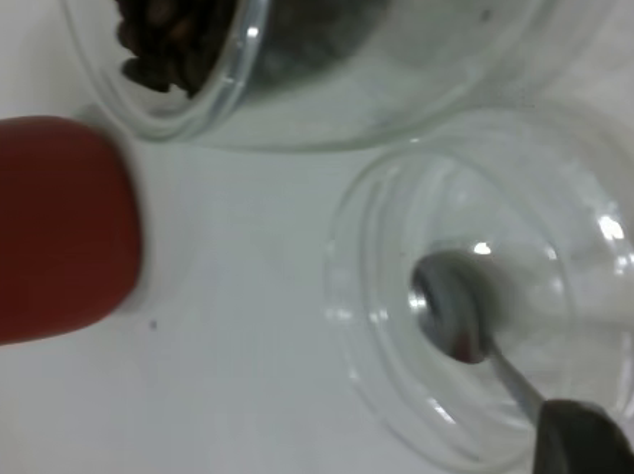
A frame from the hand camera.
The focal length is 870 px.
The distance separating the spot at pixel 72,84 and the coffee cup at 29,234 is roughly 3.7 inches.
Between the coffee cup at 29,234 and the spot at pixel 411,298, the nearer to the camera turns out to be the spot at pixel 411,298.
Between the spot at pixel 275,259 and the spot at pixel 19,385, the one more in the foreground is the spot at pixel 275,259.
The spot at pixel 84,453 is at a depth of 18.5 inches.
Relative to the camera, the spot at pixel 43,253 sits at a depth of 12.7 inches.
